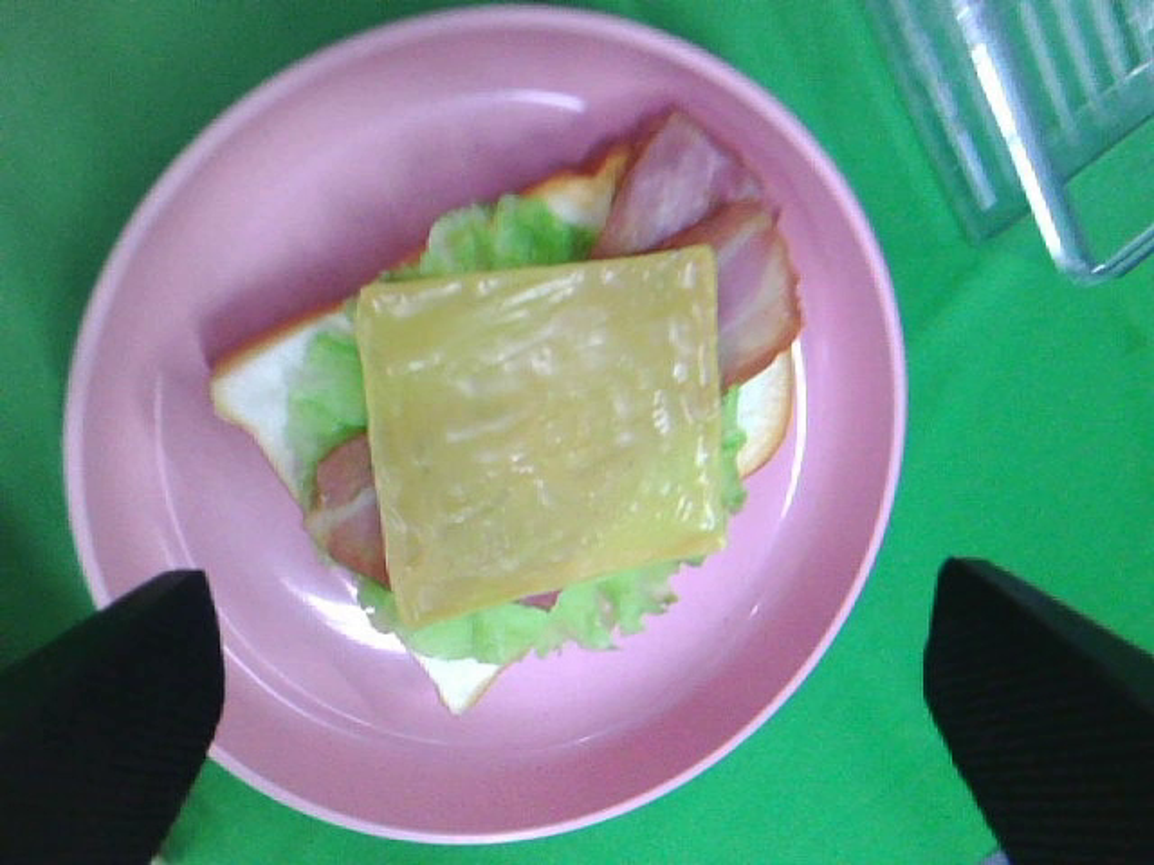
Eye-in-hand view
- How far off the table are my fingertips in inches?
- roughly 5.1 inches
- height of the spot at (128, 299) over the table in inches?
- roughly 1.0 inches
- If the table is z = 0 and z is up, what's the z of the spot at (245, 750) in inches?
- roughly 1.0 inches
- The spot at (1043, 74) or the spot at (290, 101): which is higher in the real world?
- the spot at (290, 101)
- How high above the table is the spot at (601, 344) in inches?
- roughly 1.4 inches
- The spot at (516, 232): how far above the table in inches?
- roughly 1.1 inches
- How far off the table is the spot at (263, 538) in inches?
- roughly 0.0 inches
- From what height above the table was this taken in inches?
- roughly 9.3 inches
